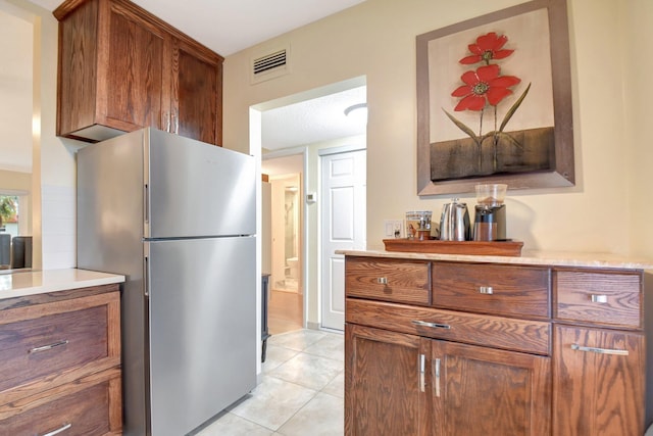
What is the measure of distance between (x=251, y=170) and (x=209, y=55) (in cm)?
99

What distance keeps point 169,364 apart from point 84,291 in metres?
0.54

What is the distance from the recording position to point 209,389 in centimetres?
169

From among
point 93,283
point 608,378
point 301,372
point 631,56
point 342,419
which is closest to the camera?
point 608,378

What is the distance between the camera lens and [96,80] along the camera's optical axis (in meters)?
1.56

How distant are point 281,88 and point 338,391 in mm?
2183

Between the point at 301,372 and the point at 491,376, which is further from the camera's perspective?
the point at 301,372

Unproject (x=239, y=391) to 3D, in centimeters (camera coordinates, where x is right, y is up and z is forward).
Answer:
(-57, -112, 188)

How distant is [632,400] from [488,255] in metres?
0.55

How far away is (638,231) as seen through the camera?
1101 mm

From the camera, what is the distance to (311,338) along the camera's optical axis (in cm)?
315

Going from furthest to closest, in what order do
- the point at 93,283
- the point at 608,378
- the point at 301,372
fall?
the point at 301,372
the point at 93,283
the point at 608,378

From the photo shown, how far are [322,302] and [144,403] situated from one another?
217 cm

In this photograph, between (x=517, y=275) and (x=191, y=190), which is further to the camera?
(x=191, y=190)

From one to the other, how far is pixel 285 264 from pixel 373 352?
5.11 meters

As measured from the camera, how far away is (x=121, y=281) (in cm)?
151

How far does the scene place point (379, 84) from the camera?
1661mm

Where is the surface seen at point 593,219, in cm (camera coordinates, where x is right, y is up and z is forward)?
(111, 0, 120)

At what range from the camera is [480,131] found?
1.39 meters

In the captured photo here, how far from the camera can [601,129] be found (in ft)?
3.94

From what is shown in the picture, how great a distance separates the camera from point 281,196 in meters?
6.17

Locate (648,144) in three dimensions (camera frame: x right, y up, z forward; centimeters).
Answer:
(116, 26, 105)
